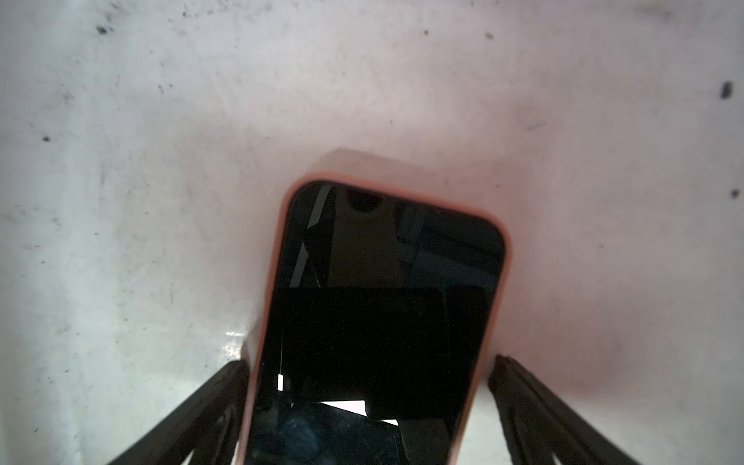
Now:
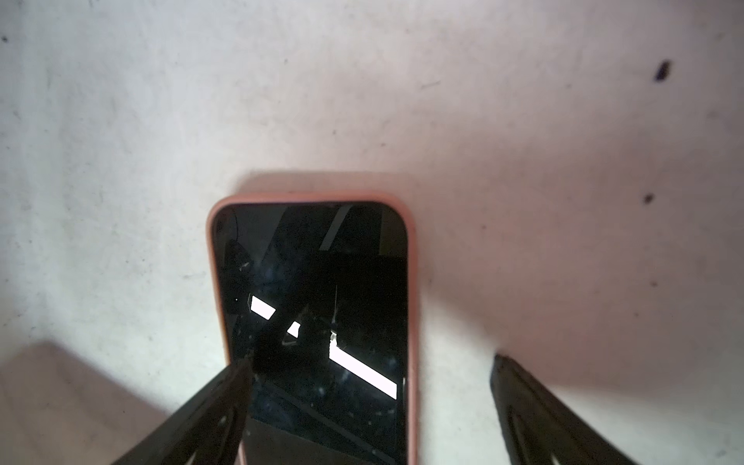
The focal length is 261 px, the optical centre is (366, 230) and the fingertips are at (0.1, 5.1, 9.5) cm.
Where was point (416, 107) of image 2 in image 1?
[525, 147]
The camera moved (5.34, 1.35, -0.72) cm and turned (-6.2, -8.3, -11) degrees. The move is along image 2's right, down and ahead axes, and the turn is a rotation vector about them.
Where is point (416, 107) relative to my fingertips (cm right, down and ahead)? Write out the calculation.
In image 1: (525, 147)
Lens distortion: small
Corrected for the turn = (525, 147) rotated by (6.2, 8.3, 11) degrees = (608, 145)
Shift in x = 608 − 416 = 192 px
Pixels from centre = 608 − 366 = 242 px
Depth = (focal length × move right − pixels from centre × move ahead) ÷ shift = (261 × 5.34 − 242 × (-0.72)) ÷ 192 = (1393.74 − (-174.24)) ÷ 192 = 1567.98 ÷ 192 = 8.2 cm
Right of the camera ≈ 1.5 cm
Down from the camera ≈ -3.6 cm
From the fingertips = (right, down, depth) − fingertips = (1.5, -3.6, 8.2) − (0.1, 5.1, 9.5) = (1.4, -8.7, -1.3) cm
Between the fingers? no
